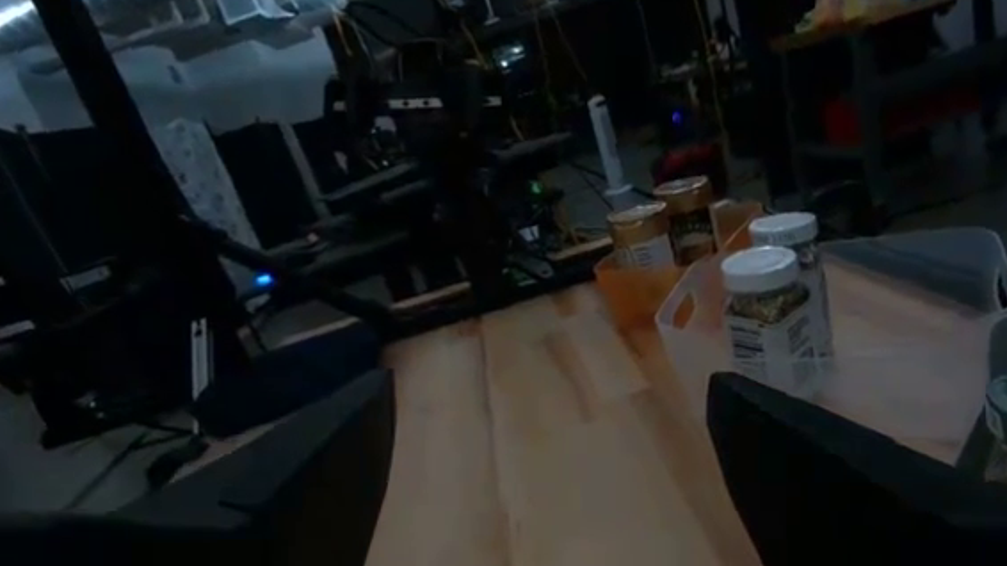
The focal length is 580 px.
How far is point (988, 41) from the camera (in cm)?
268.7
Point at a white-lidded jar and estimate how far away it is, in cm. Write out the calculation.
Pixel: (769, 310)
Opposite edges: (727, 326), (810, 319)
Size in the image = √((810 - 727)² + (326 - 319)²) = 83 px
Actual size ≈ 4.9 cm
Depth = focal length × actual size / size in the image = 580 × 4.9 / 83 = 34.2 cm
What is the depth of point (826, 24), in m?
2.692
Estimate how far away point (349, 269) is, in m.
1.132
